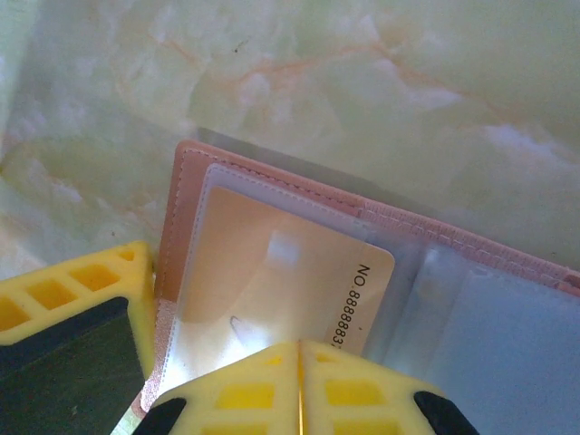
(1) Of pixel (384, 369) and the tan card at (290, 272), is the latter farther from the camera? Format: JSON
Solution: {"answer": true}
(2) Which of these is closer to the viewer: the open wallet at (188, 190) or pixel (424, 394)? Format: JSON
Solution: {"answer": "pixel (424, 394)"}
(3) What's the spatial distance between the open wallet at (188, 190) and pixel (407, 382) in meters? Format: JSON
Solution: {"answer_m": 0.078}
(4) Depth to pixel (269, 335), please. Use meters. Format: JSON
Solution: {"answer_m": 0.102}
